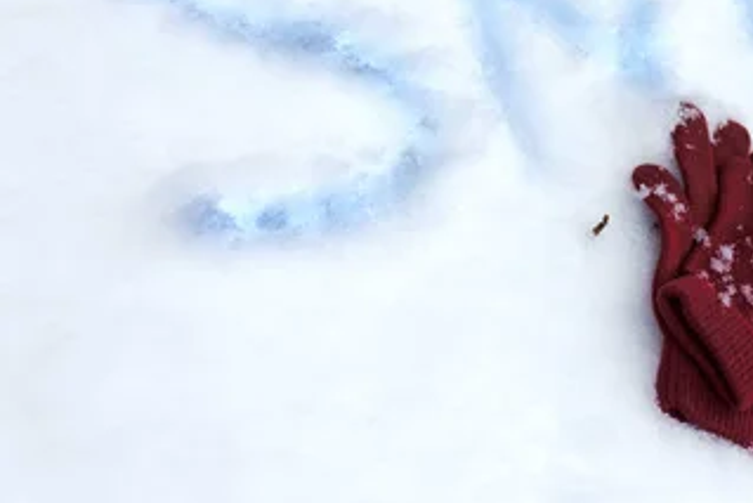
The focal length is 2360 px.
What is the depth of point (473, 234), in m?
1.463
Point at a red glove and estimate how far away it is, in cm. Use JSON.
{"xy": [683, 244], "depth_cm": 148.7}
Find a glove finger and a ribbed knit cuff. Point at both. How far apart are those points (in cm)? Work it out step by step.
Glove finger: pixel (695, 161), depth ≈ 151.8 cm
Ribbed knit cuff: pixel (718, 343), depth ≈ 144.8 cm
Difference across the image ≈ 11.0 cm
Depth difference = 151.8 − 144.8 = 7.0 cm
Straight-line distance = √(difference across the image² + depth difference²) = √(11.0² + 7.0²) = 13.0 cm
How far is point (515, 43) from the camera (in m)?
1.531
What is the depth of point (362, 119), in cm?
147.5
